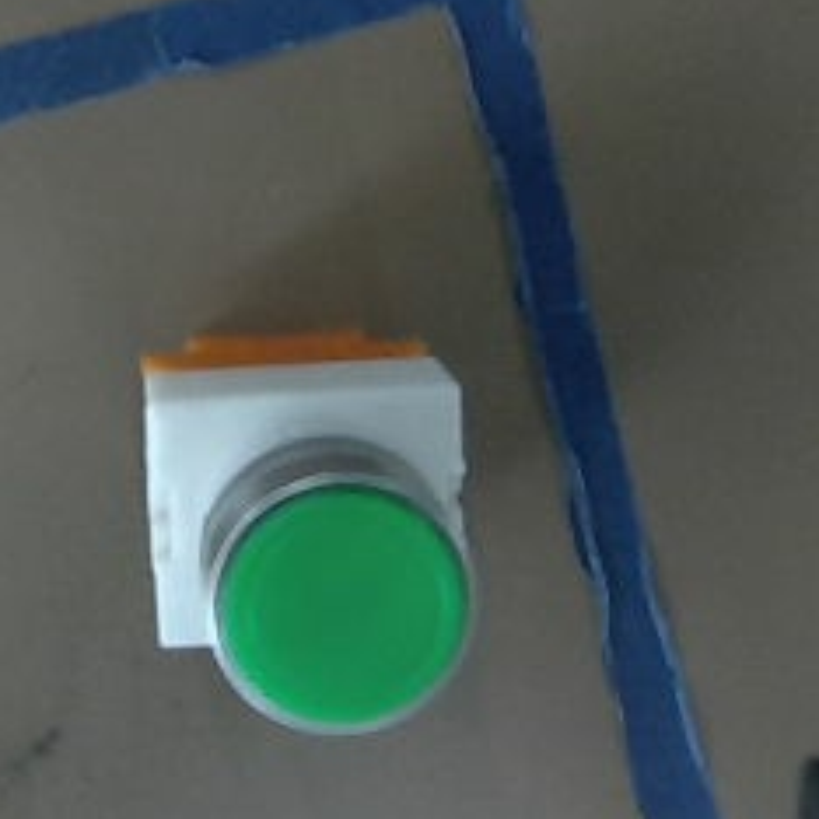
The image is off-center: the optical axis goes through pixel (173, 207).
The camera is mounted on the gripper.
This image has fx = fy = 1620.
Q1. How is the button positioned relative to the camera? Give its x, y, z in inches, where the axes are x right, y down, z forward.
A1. 0.5, 1.3, 6.3

